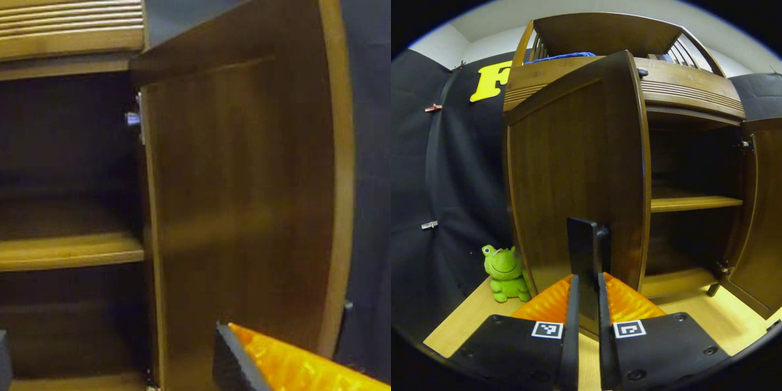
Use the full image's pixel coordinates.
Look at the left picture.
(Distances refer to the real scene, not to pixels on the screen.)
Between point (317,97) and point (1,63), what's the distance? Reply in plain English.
About 33.2 cm, straight-line.

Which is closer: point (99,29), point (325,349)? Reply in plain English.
Point (325,349) is nearer the lens.

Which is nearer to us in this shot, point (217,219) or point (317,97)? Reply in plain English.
Point (317,97) is nearer.

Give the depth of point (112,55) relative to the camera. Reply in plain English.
Its depth is about 39.4 cm.

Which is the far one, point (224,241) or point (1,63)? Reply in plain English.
That would be point (1,63).

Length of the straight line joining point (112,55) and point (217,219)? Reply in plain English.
Roughly 23.5 cm.

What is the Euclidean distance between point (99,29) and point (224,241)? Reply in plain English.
It's about 26.8 cm.

